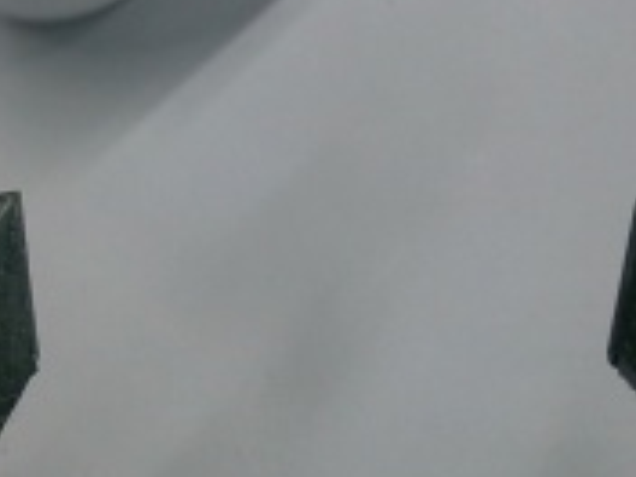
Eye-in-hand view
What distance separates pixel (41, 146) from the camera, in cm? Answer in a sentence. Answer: Pixel (41, 146) sits 20.6 cm from the camera.
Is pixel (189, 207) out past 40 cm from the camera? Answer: No
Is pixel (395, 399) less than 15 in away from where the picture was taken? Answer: Yes
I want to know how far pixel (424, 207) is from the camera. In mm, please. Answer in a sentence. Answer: The camera sees pixel (424, 207) at a depth of 207 mm.
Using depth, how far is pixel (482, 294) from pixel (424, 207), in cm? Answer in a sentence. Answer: The real-world distance between pixel (482, 294) and pixel (424, 207) is approximately 2.7 cm.
